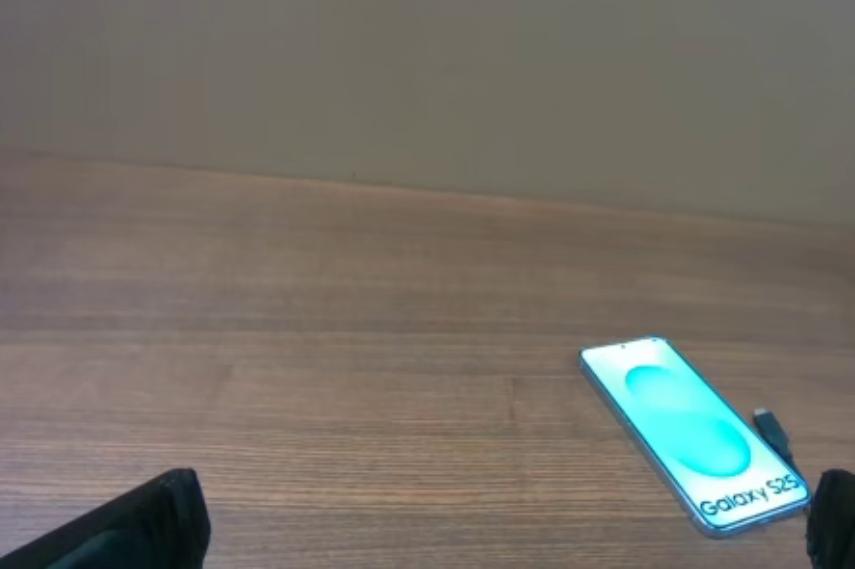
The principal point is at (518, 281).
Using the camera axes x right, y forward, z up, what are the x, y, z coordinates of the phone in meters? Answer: (0.115, 0.325, -0.106)
